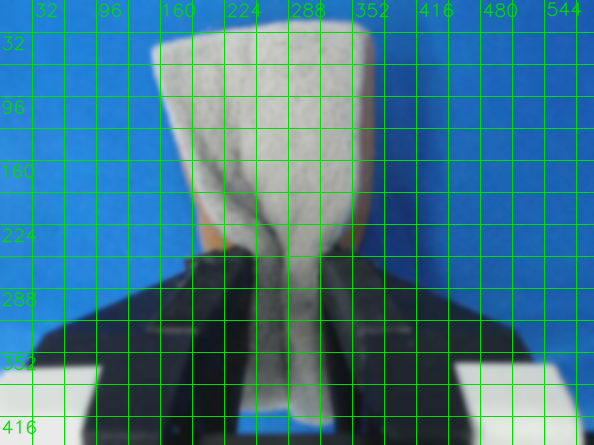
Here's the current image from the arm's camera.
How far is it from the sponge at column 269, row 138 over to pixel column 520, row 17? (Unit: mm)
88
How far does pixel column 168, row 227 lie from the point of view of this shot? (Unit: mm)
183
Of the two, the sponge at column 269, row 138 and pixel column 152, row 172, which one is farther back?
pixel column 152, row 172
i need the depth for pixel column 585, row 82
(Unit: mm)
178
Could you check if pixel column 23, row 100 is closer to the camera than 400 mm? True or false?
true
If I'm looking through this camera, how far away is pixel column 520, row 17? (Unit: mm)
181
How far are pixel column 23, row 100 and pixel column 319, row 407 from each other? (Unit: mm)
132
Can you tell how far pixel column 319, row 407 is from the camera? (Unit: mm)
159
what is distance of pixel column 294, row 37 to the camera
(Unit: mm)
153
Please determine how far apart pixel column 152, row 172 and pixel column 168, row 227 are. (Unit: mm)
18
